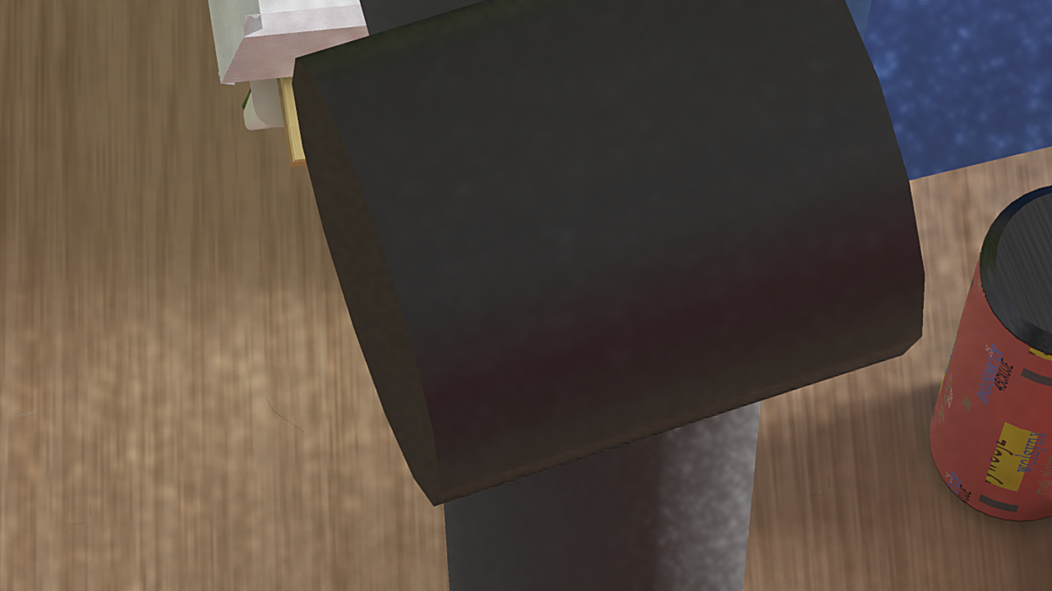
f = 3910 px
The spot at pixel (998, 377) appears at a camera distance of 109.8 centimetres.
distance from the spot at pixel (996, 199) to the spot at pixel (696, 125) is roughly 61.5 centimetres
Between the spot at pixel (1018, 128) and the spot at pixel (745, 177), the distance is 60.3 centimetres.
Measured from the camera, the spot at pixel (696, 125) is 62.6 centimetres away.
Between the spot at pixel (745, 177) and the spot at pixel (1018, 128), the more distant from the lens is the spot at pixel (1018, 128).
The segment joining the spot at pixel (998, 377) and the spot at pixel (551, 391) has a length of 48.5 centimetres.
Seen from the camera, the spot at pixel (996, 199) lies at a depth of 123.0 centimetres.
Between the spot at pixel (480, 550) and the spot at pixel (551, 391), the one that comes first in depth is the spot at pixel (551, 391).
